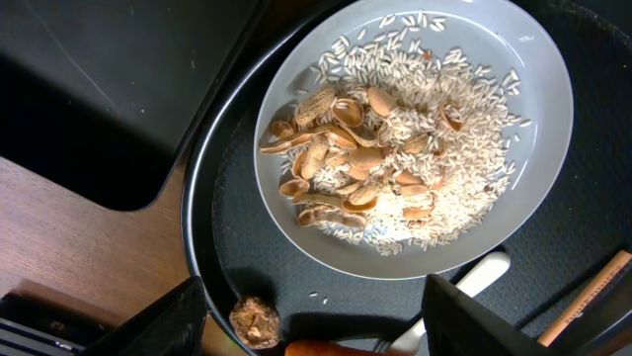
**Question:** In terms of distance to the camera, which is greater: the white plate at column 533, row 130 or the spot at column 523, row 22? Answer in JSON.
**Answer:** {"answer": "white plate at column 533, row 130"}

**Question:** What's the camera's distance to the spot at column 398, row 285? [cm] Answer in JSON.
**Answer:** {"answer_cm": 26.4}

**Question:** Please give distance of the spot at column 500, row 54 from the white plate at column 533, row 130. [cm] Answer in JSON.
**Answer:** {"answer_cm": 5.4}

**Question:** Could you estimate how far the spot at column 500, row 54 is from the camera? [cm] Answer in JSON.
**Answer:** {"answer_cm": 17.9}

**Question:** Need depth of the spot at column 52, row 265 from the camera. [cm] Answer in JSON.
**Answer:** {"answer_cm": 25.5}

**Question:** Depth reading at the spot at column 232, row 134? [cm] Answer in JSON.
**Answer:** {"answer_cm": 20.2}

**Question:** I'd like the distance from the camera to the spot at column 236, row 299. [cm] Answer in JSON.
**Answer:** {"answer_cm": 26.5}

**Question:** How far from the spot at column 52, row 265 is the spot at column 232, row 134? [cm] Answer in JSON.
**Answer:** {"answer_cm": 19.5}

